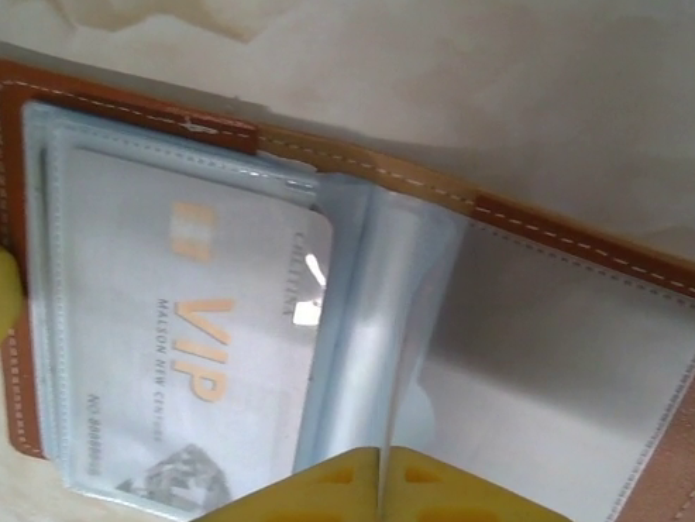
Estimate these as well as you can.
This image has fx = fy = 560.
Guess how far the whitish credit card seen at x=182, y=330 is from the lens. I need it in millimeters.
123
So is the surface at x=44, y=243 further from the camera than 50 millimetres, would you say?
Yes
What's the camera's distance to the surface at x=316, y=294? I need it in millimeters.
114
